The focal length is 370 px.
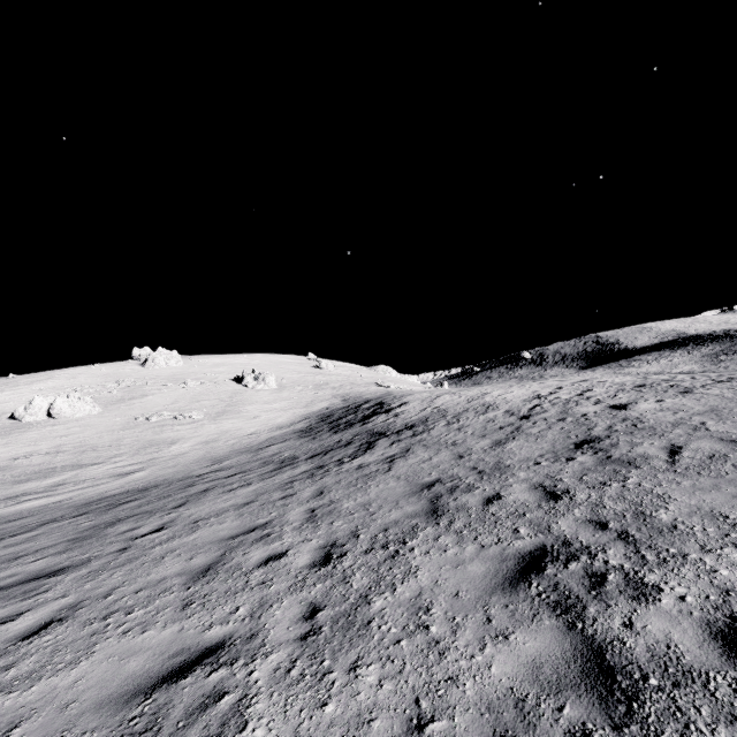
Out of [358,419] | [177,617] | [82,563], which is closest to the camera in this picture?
[177,617]

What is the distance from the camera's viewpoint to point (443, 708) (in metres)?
2.90

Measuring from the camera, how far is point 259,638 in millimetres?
4215

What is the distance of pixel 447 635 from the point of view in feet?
12.1

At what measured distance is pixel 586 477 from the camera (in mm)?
7152

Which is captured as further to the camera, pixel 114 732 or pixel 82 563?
pixel 82 563

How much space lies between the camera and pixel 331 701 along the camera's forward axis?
3.18m

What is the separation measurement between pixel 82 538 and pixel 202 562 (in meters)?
5.56

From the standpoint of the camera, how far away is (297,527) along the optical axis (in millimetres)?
7648

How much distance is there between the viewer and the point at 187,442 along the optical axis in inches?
1236

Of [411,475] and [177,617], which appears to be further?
[411,475]

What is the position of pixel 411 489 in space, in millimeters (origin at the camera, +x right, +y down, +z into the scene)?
(1012, 2846, 8633)

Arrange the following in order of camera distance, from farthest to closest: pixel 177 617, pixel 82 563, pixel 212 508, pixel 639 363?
pixel 639 363 → pixel 212 508 → pixel 82 563 → pixel 177 617

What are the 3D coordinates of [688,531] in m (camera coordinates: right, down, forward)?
(4.03, 2.06, 4.65)

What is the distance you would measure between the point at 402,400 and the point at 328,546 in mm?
26046

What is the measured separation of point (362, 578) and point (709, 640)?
3633 mm

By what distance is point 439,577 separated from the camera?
15.5 feet

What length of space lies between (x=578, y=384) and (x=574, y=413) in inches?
380

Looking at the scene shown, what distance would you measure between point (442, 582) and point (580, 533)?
211 centimetres

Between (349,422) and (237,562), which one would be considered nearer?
(237,562)

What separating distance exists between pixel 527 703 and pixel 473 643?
743mm

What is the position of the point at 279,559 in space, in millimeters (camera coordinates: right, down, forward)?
(-1519, 3245, 6273)

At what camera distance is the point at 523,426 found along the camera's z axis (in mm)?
12891
